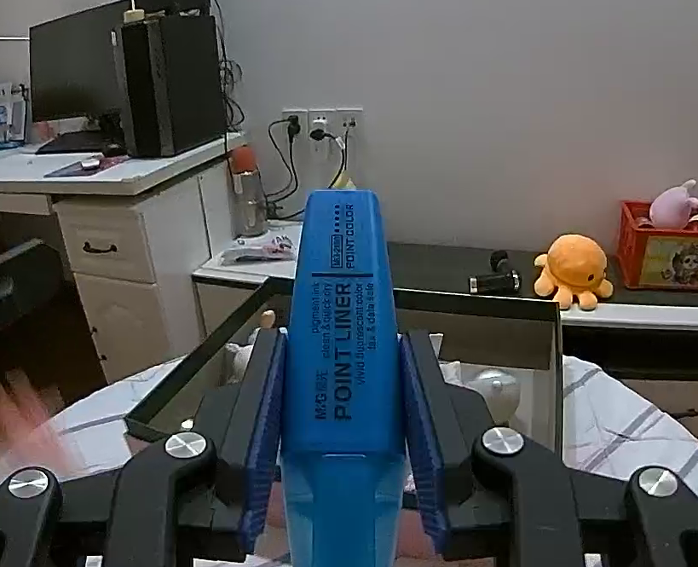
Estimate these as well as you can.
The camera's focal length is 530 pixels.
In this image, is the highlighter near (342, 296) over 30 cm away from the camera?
no

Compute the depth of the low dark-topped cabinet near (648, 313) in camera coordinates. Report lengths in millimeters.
1040 mm.

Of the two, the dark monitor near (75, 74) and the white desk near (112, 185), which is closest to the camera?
Should be the white desk.

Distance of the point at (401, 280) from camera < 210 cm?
yes

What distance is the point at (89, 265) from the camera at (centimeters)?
122 cm from the camera.

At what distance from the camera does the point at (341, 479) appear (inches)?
The depth is 4 in.

